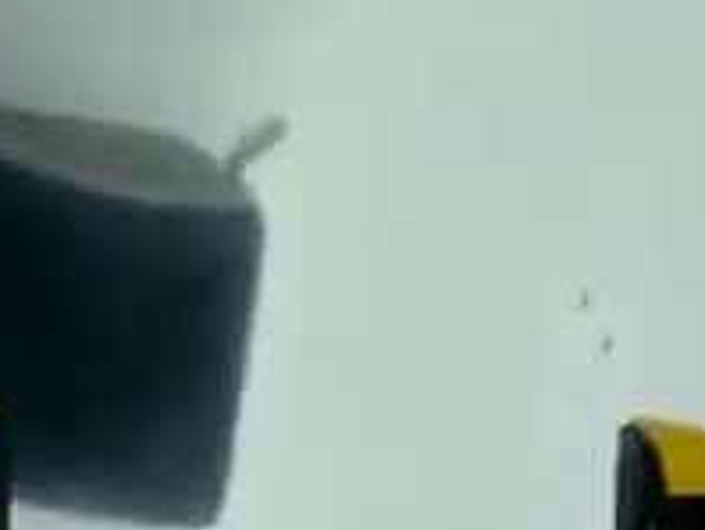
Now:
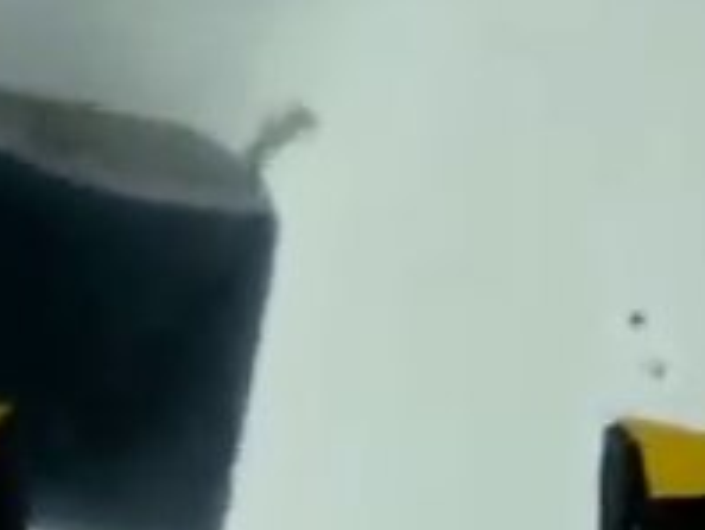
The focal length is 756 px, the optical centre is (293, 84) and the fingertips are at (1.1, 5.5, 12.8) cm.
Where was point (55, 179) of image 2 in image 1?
[59, 187]
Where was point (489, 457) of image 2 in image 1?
[459, 433]
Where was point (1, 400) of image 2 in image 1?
out of view
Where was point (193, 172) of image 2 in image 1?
[181, 178]
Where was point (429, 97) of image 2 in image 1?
[389, 107]
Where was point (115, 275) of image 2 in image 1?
[115, 273]
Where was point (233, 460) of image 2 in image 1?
[231, 441]
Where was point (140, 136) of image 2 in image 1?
[132, 147]
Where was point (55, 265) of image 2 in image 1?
[63, 264]
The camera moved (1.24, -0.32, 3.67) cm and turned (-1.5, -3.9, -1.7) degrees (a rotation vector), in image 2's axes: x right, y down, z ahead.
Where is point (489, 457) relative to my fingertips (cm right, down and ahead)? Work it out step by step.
Match in image 1: (459, 433)
Lens distortion: too large to triangulate
Depth by eye ≈ 33.2 cm
Right of the camera ≈ 9.7 cm
Down from the camera ≈ 18.4 cm
From the fingertips = (right, down, depth) - fingertips = (9.7, 18.4, 33.2) - (1.1, 5.5, 12.8) = (8.6, 12.9, 20.4) cm
If I closed now, would that point be between the fingertips? no
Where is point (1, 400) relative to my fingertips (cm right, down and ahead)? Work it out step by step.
Match in image 1: out of view, so can't triangulate
Depth by eye ≈ 23.8 cm
Right of the camera ≈ -10.4 cm
Down from the camera ≈ 11.3 cm
From the fingertips = (right, down, depth) - fingertips = (-10.4, 11.3, 23.8) - (1.1, 5.5, 12.8) = (-11.5, 5.8, 11.0) cm
If I closed now, would that point be between the fingertips? no
